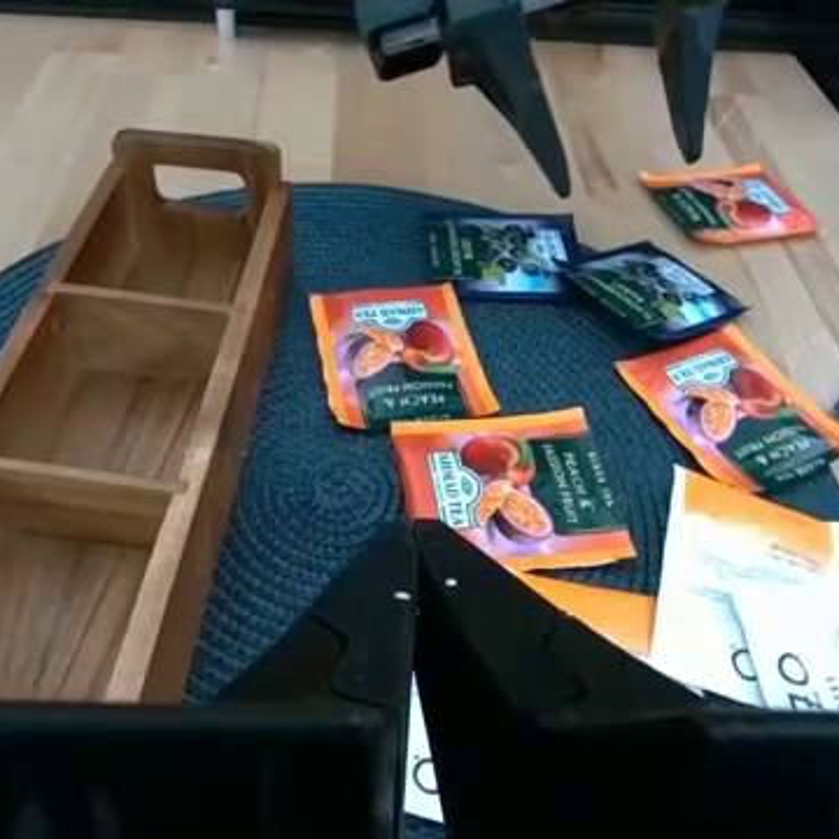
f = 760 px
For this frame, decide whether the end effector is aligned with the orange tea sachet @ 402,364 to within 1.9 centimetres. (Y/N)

N

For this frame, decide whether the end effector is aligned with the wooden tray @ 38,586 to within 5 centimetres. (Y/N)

N

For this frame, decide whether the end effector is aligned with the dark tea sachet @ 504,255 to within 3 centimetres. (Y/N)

N

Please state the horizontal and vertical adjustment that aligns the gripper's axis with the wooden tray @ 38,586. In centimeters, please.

The alignment correction needed for the wooden tray @ 38,586 in the gripper's frame is 10.3 centimetres to the left and 7.0 centimetres down.

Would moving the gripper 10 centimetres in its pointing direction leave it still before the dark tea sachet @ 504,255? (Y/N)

Y

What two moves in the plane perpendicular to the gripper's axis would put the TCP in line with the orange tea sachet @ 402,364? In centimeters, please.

Move 1.5 centimetres to the right and 2.6 centimetres down.

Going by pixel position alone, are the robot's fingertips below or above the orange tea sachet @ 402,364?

In the camera image, the robot's fingertips are below the orange tea sachet @ 402,364.

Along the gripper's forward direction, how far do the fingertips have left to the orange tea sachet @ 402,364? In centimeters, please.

20.2 centimetres in the pointing direction.

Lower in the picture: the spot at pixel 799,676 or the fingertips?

The spot at pixel 799,676 is lower in the picture.

